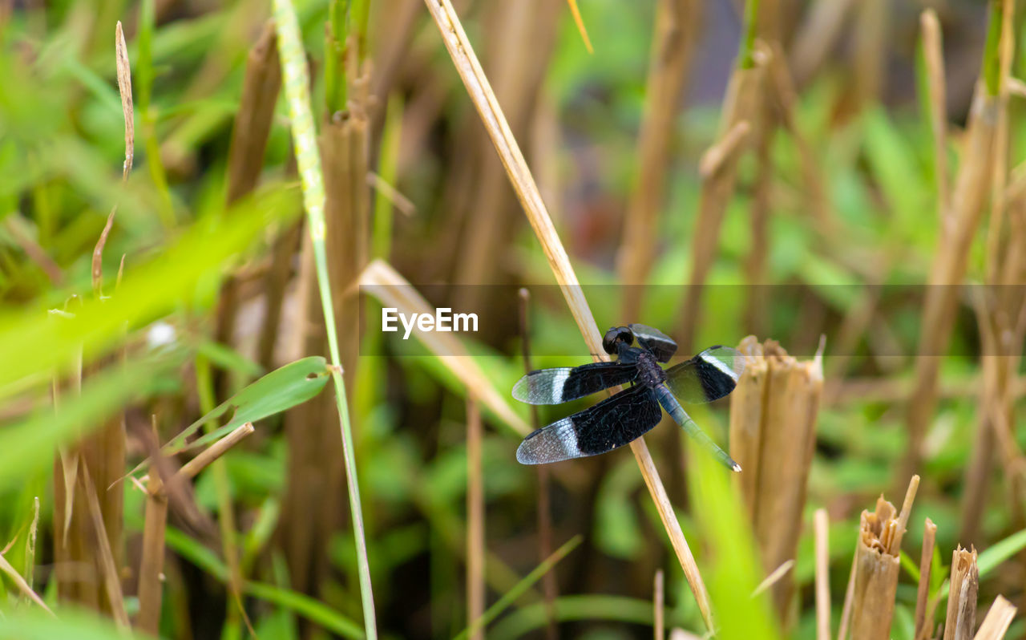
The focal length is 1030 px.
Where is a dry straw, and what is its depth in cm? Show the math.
Pixel: (776, 449)
Opposite edges: (773, 342), (782, 617)
Size in the image = sqrt((782 - 773)^2 + (617 - 342)^2) = 275 px
True size: about 6.1 cm
Depth = focal length * true size / size in the image = 1030 * 6.1 / 275 = 22.8 cm
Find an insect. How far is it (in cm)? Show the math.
Pixel: (628, 401)
Opposite edges: (517, 448), (743, 364)
Size in the image = sqrt((743 - 517)^2 + (448 - 364)^2) = 241 px
True size: about 5.7 cm
Depth = focal length * true size / size in the image = 1030 * 5.7 / 241 = 24.4 cm
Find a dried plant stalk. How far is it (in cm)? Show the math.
Pixel: (953, 260)
Opposite edges: (904, 474), (999, 10)
Size in the image = sqrt((999 - 904)^2 + (474 - 10)^2) = 474 px
True size: about 12.9 cm
Depth = focal length * true size / size in the image = 1030 * 12.9 / 474 = 28.0 cm
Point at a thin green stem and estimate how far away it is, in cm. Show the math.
Pixel: (387, 178)
Opposite edges: (381, 258), (395, 95)
Size in the image = sqrt((395 - 381)^2 + (258 - 95)^2) = 164 px
True size: about 5.4 cm
Depth = focal length * true size / size in the image = 1030 * 5.4 / 164 = 33.9 cm
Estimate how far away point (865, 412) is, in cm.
38.6
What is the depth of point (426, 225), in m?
0.472
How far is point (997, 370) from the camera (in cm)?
27.4
